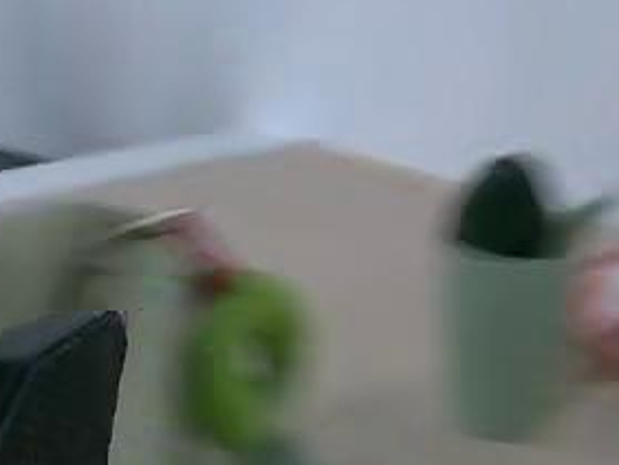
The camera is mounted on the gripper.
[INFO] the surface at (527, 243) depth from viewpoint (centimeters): 41.9
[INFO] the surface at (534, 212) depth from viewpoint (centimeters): 41.3
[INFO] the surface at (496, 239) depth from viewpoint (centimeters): 42.1
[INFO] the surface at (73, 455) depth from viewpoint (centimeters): 8.6
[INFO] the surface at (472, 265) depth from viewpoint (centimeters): 41.8
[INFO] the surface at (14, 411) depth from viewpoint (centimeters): 7.2
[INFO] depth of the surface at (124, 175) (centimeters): 90.6
